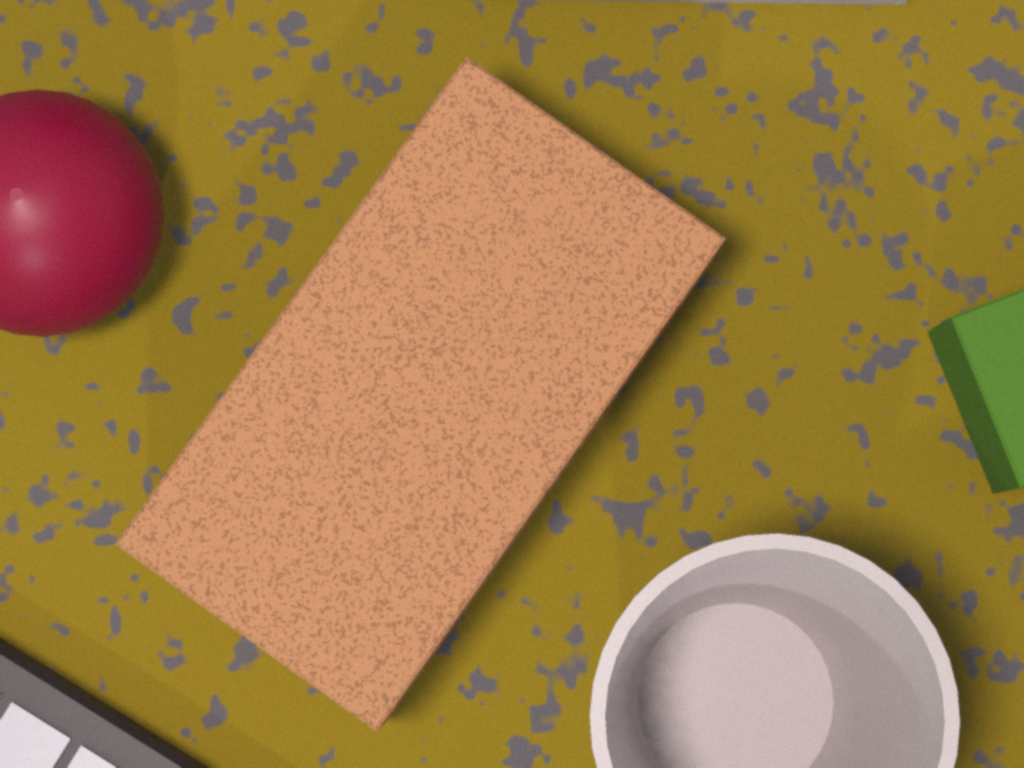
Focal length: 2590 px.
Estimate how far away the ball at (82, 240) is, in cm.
58.6
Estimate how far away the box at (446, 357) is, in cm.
56.9
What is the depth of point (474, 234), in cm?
57.2
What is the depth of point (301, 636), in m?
0.565
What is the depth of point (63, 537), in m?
0.618
